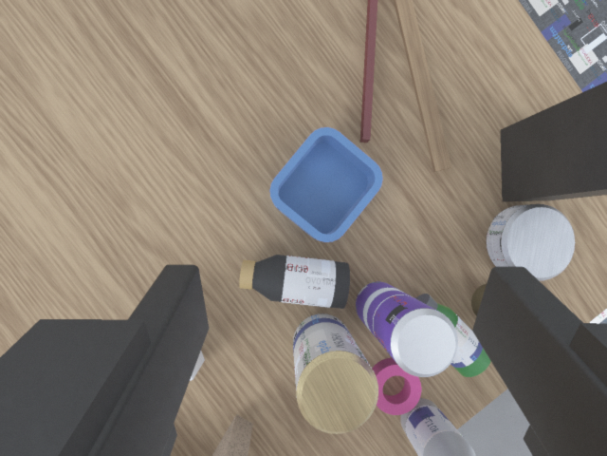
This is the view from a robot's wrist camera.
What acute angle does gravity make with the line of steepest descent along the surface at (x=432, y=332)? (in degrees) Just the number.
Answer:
90
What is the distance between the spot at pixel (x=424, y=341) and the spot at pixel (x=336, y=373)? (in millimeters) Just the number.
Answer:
72
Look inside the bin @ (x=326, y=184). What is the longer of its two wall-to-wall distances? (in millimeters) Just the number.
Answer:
86
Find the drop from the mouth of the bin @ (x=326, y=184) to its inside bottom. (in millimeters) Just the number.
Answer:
30
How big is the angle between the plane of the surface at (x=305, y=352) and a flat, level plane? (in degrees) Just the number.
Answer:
90
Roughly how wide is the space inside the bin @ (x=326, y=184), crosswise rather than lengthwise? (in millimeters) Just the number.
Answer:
76
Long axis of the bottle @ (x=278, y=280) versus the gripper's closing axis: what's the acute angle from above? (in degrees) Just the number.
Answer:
7
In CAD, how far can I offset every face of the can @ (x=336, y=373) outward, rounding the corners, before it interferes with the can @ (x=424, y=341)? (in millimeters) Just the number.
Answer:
18
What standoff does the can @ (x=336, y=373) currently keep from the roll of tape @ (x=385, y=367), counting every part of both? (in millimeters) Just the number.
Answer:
35
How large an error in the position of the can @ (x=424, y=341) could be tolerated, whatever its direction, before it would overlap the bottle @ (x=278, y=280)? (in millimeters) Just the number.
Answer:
19
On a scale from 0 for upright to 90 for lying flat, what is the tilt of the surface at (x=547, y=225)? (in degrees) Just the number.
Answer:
90
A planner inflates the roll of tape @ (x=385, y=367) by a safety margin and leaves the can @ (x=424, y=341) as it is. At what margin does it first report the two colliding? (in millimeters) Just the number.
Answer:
38
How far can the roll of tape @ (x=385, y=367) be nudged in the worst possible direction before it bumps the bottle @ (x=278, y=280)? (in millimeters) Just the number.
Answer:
84
